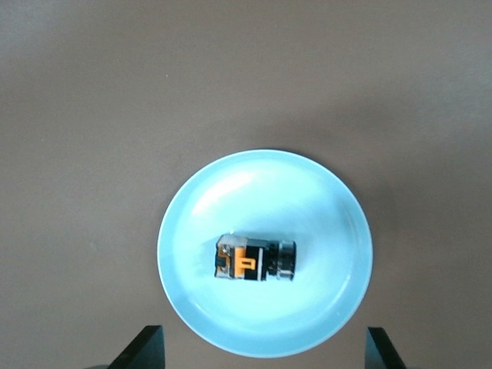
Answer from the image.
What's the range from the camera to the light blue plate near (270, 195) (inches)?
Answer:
~12 inches
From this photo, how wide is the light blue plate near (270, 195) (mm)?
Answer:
~184 millimetres
